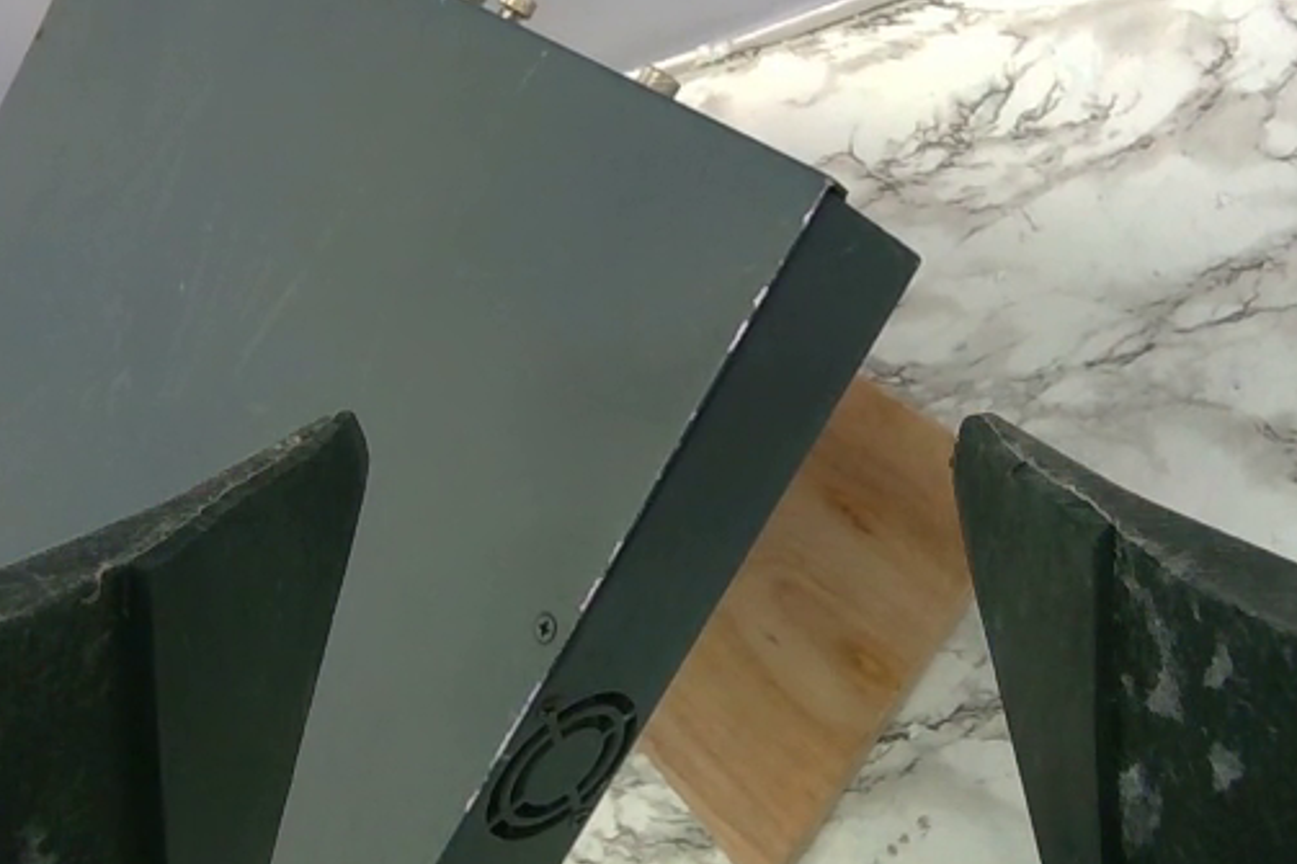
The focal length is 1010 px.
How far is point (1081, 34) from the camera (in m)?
0.514
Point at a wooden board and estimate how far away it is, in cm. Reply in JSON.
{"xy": [849, 594], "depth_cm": 47.6}
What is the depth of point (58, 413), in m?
0.347
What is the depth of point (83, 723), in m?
0.083
